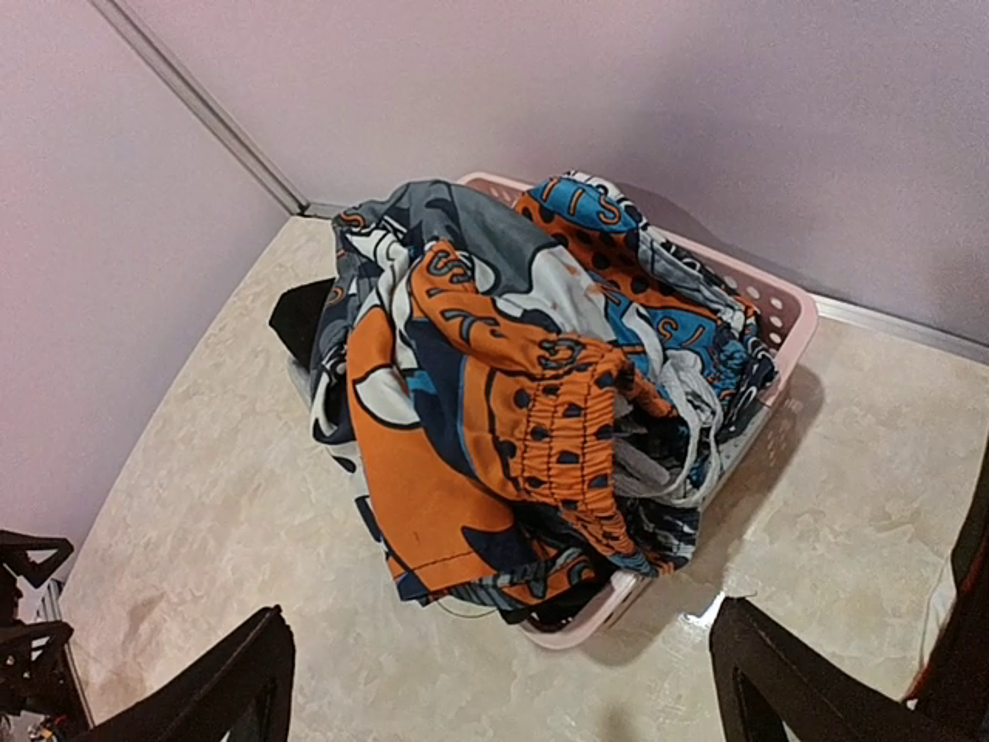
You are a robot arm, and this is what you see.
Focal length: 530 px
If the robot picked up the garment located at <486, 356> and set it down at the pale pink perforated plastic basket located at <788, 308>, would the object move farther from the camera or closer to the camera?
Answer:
Farther
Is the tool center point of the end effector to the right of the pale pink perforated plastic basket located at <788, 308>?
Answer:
No
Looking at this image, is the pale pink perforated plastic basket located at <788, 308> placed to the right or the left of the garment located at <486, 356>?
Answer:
Right
